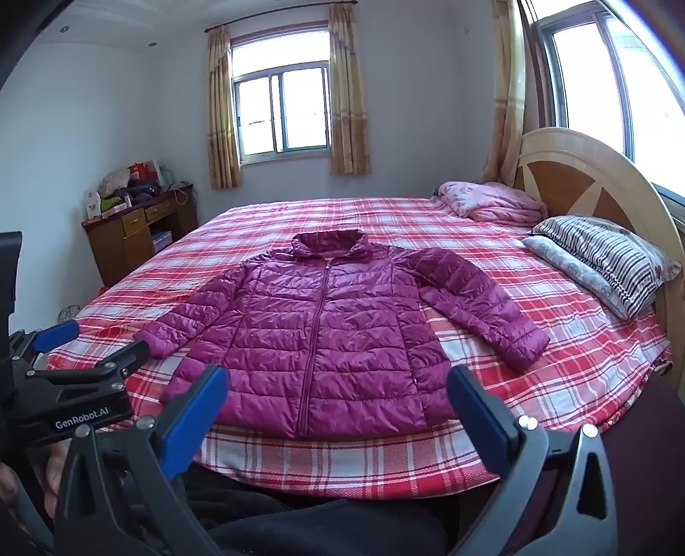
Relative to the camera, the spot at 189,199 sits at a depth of 2.387 m.
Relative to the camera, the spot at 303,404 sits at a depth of 0.313 m.
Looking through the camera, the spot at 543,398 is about 0.259 m away.
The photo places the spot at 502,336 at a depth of 0.352 m.
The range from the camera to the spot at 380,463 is 0.260 m.
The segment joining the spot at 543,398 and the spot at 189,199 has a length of 3.041 m.
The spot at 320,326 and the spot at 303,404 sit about 0.152 m from each other.
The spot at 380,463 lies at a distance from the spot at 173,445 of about 0.272 m.
